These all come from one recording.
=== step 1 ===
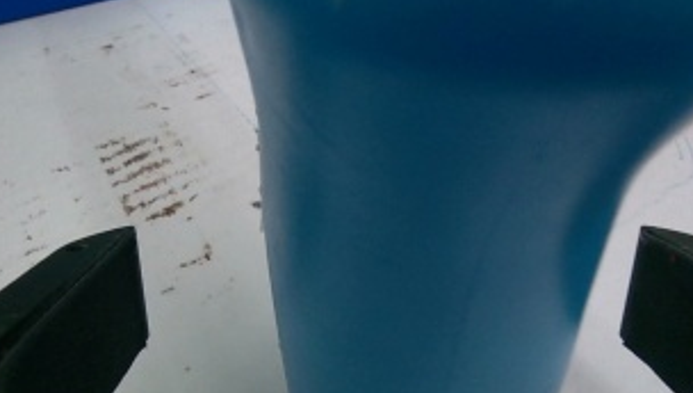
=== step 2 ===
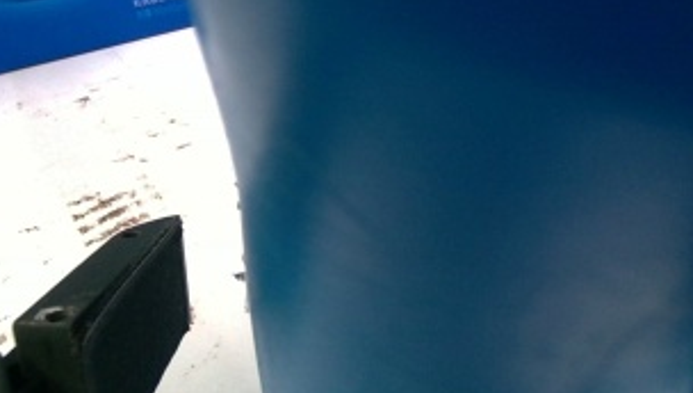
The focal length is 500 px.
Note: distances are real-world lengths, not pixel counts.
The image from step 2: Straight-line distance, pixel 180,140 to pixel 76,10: 17.7cm.
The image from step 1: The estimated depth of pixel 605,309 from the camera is 17.9cm.
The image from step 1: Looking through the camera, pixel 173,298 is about 18.5cm away.
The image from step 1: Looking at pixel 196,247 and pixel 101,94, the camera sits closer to pixel 196,247.
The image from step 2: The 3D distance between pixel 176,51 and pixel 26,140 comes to 13.9cm.
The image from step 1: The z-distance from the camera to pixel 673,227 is 20.9cm.
